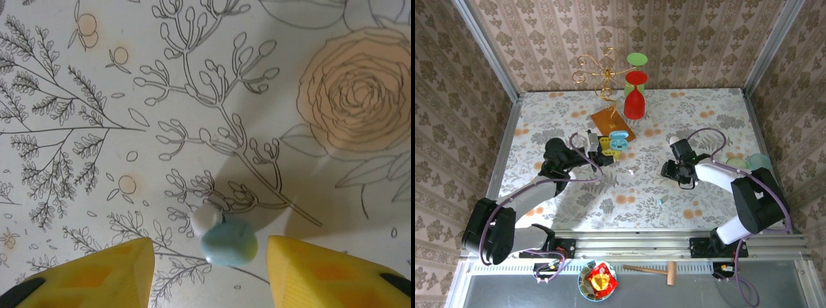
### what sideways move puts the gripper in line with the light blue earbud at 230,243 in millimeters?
7 millimetres to the right, roughly.

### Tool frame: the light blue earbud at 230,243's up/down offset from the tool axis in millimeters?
Jog 2 millimetres up.

